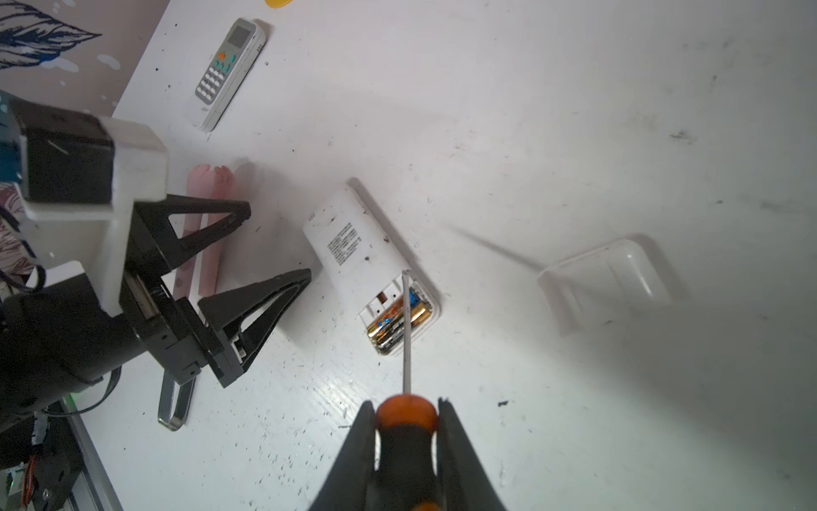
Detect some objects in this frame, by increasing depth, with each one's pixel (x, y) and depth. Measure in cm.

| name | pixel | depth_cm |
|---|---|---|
| white plastic battery cover | [617, 281] | 16.2 |
| white plastic battery cover | [360, 260] | 21.0 |
| white remote control | [229, 66] | 33.5 |

